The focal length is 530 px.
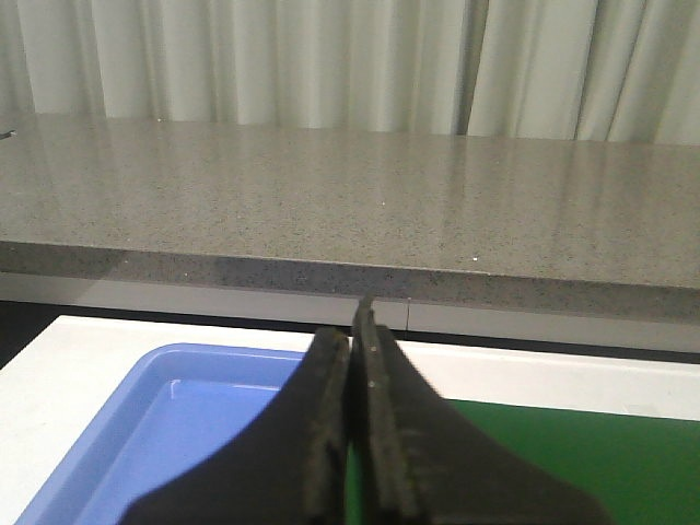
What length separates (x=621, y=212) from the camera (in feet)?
2.425

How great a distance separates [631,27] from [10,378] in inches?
44.15

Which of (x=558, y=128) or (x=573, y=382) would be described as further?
(x=558, y=128)

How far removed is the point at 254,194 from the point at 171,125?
48.2 centimetres

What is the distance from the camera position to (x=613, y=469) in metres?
0.377

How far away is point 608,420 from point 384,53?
0.832 metres

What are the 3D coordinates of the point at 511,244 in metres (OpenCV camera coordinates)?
(0.193, 0.007, 0.645)

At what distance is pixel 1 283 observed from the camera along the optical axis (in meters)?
0.657

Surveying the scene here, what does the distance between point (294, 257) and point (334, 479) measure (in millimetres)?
533

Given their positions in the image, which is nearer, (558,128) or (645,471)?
(645,471)

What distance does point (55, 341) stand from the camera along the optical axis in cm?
60.8

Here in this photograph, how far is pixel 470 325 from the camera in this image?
61.4 centimetres

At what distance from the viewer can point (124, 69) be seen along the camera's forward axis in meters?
1.167

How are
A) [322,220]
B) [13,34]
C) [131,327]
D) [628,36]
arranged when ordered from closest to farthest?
[131,327]
[322,220]
[628,36]
[13,34]

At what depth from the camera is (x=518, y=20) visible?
104.3cm

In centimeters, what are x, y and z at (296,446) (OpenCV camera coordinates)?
(-0.7, 2.7, 7.0)

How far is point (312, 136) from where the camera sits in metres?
1.110

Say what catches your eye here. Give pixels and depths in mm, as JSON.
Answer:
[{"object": "blue tray", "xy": [165, 428], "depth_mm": 489}]
